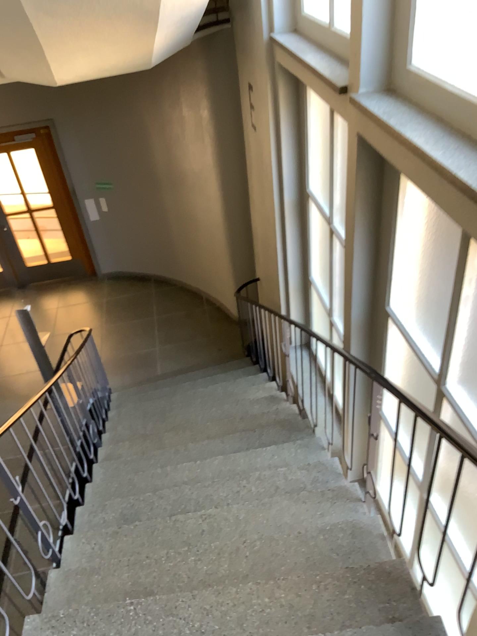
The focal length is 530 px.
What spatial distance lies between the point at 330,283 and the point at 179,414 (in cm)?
178

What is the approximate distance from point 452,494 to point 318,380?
153 centimetres

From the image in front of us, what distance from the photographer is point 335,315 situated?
4098mm

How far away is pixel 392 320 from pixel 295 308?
1.92m

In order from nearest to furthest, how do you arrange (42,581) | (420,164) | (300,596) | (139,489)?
(420,164) < (300,596) < (42,581) < (139,489)

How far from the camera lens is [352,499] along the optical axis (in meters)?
2.89

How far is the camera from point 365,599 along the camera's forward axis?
6.97ft

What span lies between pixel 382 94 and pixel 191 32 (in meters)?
2.29

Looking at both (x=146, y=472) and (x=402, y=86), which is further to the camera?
(x=146, y=472)

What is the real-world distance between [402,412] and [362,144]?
1.23m

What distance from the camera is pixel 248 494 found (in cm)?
310

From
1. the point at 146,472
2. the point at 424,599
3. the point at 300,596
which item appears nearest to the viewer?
the point at 424,599

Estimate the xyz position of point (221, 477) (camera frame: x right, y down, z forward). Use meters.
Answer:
(-0.10, 1.05, 3.37)

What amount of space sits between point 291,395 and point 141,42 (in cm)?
298

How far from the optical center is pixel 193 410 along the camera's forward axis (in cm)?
477

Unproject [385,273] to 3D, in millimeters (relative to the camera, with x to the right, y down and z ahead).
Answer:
(794, -204, 2863)

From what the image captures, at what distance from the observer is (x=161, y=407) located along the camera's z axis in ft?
16.3

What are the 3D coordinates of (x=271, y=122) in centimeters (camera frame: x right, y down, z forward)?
(27, -150, 422)

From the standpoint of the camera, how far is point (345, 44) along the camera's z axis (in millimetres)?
2822

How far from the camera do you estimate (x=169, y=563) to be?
2520mm

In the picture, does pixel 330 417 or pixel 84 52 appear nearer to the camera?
pixel 330 417

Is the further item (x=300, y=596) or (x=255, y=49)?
(x=255, y=49)

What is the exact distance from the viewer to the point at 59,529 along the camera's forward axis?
278 centimetres
